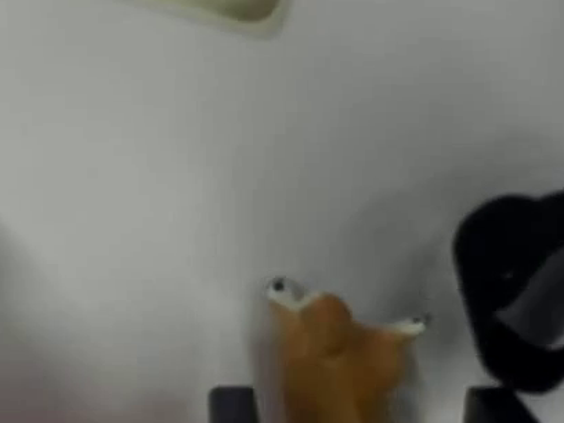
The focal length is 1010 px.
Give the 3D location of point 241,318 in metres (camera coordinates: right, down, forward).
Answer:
(-0.007, 0.019, 0.175)

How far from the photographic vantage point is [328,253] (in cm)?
17.1

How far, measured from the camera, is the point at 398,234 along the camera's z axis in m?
0.171

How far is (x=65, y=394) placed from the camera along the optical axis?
0.584 feet

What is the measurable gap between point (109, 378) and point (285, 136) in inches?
2.10

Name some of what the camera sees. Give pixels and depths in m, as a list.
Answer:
- white table [64, 159]: 0.163 m

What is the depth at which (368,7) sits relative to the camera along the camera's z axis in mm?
158

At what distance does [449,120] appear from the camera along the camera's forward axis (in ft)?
0.541

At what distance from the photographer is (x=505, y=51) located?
16.2cm

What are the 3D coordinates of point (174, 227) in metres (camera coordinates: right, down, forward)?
(-0.018, 0.003, 0.168)

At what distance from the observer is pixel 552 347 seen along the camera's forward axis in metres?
0.171

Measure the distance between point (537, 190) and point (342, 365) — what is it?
0.042m

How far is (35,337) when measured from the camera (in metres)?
0.174

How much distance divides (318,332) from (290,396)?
0.014 metres

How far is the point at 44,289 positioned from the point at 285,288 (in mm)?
41
